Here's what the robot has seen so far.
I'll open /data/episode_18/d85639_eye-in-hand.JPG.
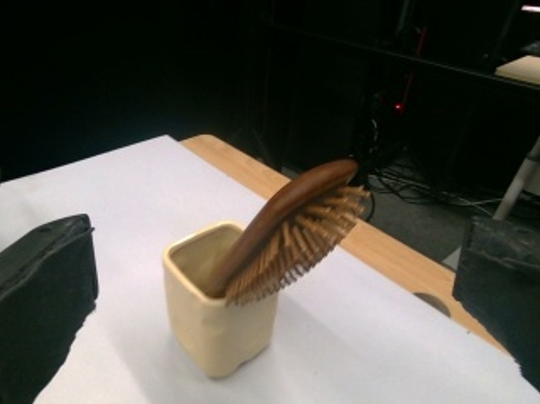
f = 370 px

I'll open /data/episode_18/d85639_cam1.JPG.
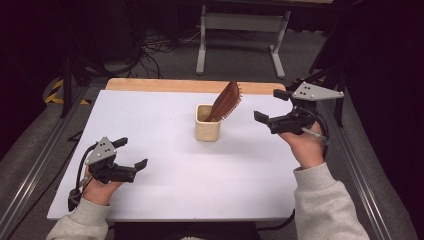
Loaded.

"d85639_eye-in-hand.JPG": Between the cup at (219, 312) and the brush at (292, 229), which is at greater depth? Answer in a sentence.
I'd go with the cup.
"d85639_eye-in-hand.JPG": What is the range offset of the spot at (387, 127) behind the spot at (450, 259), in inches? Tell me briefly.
Roughly 20.9 inches.
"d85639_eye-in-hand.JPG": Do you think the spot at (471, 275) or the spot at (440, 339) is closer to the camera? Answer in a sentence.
Pretty sure it's the spot at (471, 275).
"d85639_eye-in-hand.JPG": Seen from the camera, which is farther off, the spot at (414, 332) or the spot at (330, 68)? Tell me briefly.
The spot at (330, 68), by depth.
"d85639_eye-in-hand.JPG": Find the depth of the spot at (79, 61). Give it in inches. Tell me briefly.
32.3 inches from the camera.
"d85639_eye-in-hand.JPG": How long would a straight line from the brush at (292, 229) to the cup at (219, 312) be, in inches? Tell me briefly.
Around 3.8 inches.
